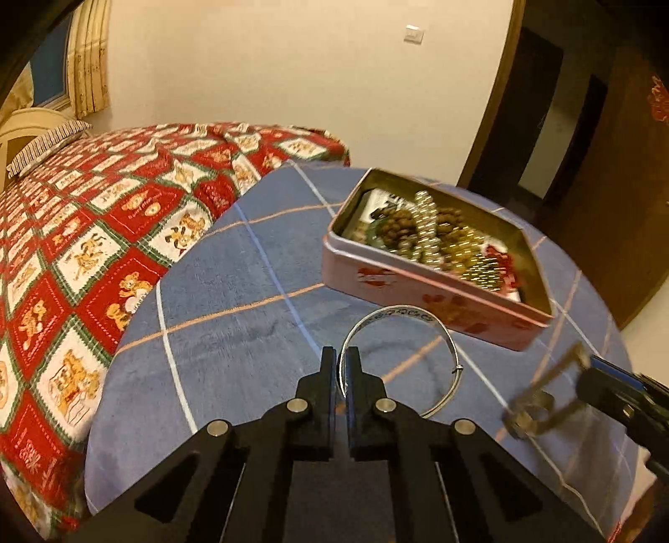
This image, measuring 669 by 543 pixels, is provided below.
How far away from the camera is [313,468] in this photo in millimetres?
112

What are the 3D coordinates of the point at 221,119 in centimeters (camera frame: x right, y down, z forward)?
(-77.4, -112.9, 132.1)

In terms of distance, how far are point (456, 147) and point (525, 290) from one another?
1235 millimetres

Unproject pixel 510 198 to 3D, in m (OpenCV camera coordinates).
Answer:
(1.989, -1.030, 2.333)

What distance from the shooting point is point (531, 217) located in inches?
83.57

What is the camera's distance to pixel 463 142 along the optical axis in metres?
1.067

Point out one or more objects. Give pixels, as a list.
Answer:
- thin silver bangle (431, 334)
- watch (540, 401)

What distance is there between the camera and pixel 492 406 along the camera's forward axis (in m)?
0.147

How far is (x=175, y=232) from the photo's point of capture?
0.735 feet

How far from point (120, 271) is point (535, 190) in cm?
360.4

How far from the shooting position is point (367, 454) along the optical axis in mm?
64

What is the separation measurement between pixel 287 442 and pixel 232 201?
275mm

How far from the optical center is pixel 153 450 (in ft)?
0.295

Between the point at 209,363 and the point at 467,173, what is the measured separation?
1.481 meters

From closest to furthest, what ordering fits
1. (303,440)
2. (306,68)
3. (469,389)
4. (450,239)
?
(303,440)
(469,389)
(450,239)
(306,68)

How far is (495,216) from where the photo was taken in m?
0.251

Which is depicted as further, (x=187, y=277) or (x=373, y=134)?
(x=373, y=134)

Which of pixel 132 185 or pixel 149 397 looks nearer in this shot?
pixel 149 397
